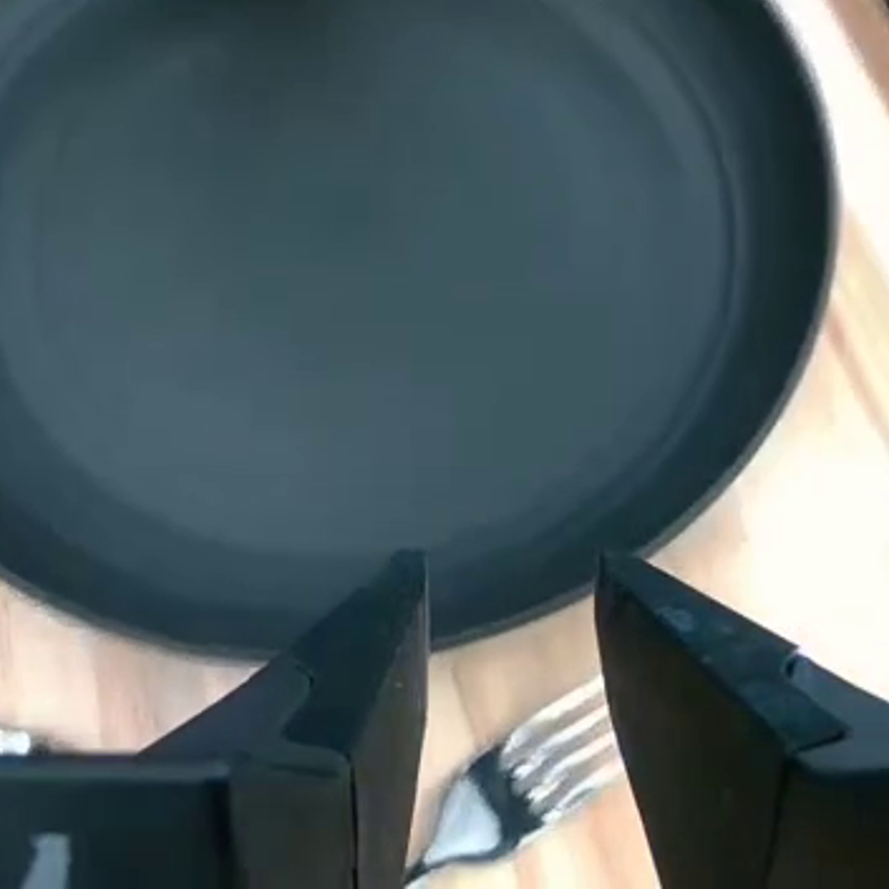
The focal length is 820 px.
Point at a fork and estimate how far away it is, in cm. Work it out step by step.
Location: (532, 779)
Endpoints: (483, 754), (539, 831)
Apparent size = √((539 − 483)² + (831 − 754)²) = 95 px
Physical size ≈ 2.1 cm
Depth = focal length × physical size / apparent size = 820 × 2.1 / 95 = 18.1 cm
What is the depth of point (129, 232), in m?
0.232
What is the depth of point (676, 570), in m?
0.204
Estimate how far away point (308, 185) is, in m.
0.239
